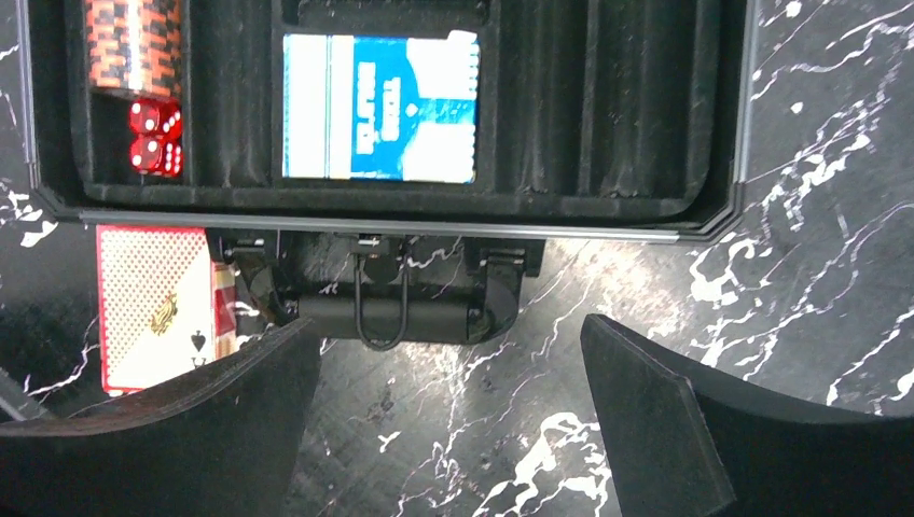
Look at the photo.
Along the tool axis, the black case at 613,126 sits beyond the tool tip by 12 centimetres.
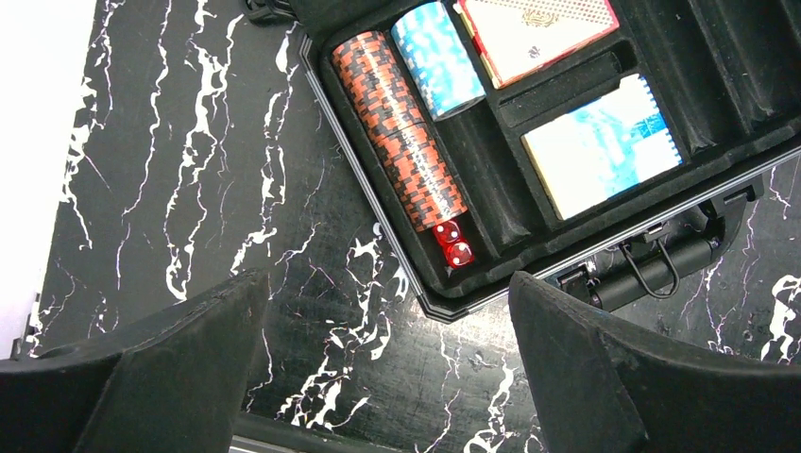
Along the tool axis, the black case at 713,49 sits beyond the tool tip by 19 centimetres.
